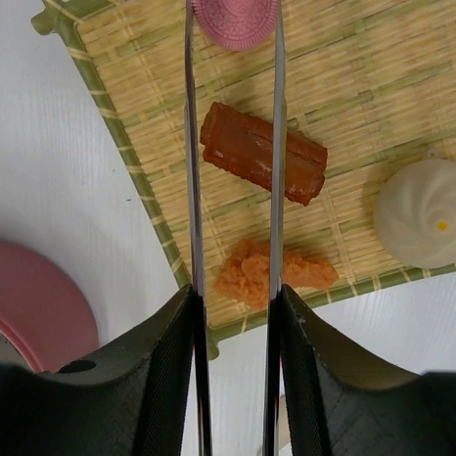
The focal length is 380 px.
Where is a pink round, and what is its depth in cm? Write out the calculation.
Pixel: (238, 24)
Edges: (201, 25), (274, 25)
Apparent size = 274 - 201 = 73 px
True size ≈ 3.8 cm
Distance from the camera = focal length · true size / apparent size = 380 · 3.8 / 73 = 19.8 cm
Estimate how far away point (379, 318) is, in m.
0.26
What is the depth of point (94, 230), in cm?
25.5
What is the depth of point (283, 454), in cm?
30.8
